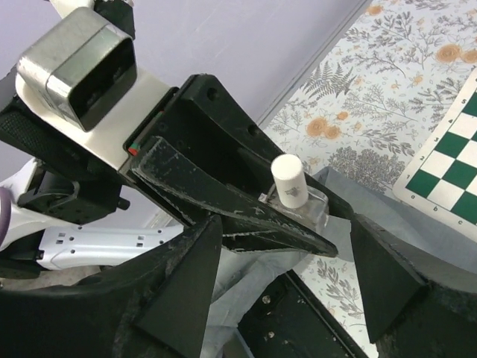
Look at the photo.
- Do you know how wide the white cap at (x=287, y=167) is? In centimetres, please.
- 1.5 cm
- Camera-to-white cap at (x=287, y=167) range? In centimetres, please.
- 16.0 cm
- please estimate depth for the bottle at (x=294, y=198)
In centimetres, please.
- 17.2 cm
